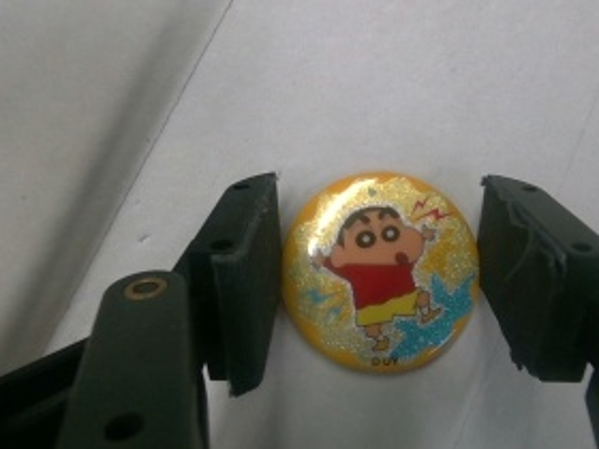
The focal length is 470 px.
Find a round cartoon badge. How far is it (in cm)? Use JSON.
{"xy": [381, 251], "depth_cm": 9.3}
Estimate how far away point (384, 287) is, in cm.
9.3
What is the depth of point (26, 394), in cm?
6.6
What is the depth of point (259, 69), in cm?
11.2
